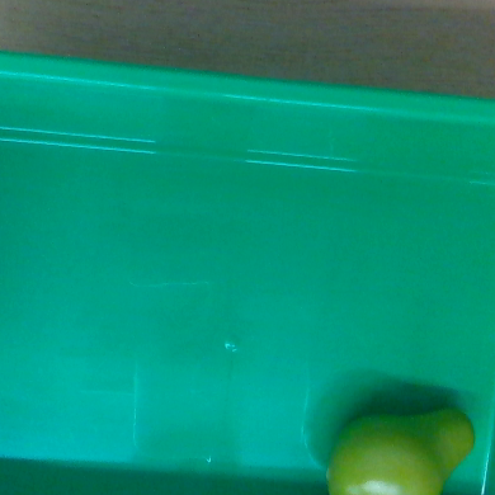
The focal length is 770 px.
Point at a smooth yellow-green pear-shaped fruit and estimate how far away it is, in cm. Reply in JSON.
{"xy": [392, 465], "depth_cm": 43.3}
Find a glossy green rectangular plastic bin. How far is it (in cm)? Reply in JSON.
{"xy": [113, 293], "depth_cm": 47.1}
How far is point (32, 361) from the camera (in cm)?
47.2
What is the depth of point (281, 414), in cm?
49.0
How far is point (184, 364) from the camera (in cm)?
48.0
